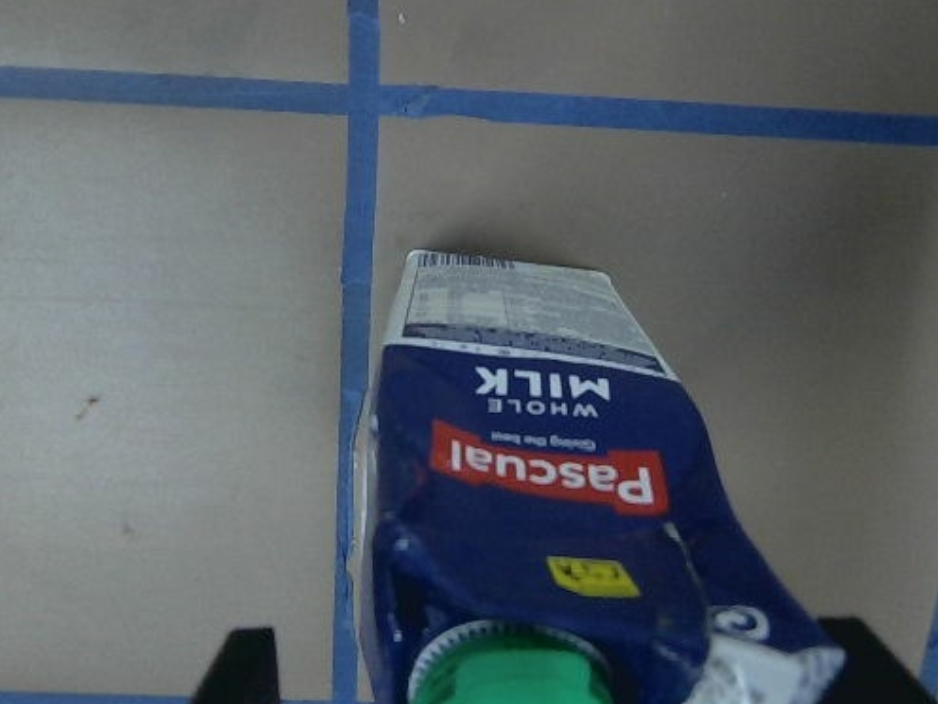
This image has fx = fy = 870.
Distance from the claw tips to the green cap is estimated at 3.6cm.
